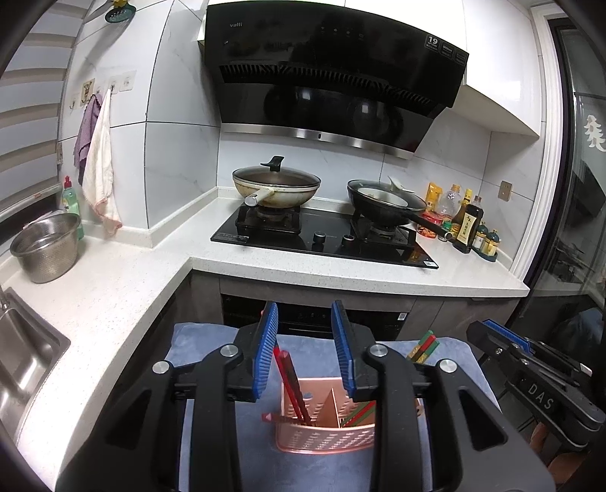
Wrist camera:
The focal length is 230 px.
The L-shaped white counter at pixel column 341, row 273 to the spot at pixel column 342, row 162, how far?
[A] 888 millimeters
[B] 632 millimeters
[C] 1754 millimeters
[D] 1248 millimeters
B
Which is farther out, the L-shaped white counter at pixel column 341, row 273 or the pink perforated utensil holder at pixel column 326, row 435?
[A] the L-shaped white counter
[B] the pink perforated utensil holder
A
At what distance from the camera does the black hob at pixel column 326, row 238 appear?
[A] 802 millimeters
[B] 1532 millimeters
A
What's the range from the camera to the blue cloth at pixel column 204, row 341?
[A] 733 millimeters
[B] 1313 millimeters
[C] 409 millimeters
C
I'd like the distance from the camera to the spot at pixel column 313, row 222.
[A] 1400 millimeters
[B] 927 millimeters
B
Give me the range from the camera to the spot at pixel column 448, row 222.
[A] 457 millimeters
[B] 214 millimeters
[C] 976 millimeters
C
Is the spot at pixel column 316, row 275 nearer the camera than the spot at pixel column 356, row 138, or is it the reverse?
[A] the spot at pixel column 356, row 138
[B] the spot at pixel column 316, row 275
B
